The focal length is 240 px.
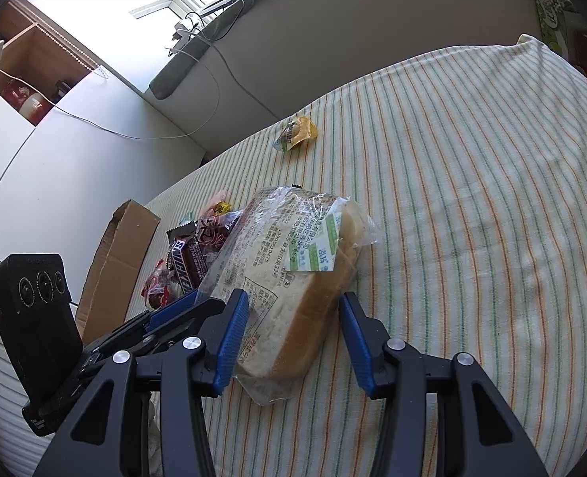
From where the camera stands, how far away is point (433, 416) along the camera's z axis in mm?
72

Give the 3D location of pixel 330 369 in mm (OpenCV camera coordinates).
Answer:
(20, 68, 113)

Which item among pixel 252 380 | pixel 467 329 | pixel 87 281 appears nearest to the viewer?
pixel 467 329

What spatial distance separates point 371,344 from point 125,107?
2.643ft

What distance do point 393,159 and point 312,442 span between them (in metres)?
0.183

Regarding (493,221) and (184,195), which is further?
(184,195)

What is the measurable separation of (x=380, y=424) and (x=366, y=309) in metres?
0.061

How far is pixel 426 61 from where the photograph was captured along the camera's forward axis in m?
0.169

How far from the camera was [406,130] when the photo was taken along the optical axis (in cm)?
15.7

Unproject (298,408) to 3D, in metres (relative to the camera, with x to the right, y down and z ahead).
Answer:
(0.003, 0.093, 0.110)

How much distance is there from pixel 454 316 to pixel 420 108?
15.7 cm

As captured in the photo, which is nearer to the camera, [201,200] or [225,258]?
[225,258]

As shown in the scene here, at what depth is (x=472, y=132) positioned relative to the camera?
0.121 meters

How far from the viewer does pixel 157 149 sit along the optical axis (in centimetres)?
61.5

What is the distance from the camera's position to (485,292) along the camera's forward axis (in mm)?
85

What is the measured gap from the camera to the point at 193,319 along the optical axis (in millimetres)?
118

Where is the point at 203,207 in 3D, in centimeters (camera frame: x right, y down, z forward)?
(-10.7, -3.6, 27.5)

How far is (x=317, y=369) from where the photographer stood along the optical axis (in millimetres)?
117

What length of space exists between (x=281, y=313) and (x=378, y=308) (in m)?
0.050

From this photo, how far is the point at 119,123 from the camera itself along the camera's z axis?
504 millimetres

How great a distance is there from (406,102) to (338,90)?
9.7 cm

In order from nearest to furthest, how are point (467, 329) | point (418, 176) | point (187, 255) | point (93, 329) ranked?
point (467, 329) < point (418, 176) < point (187, 255) < point (93, 329)
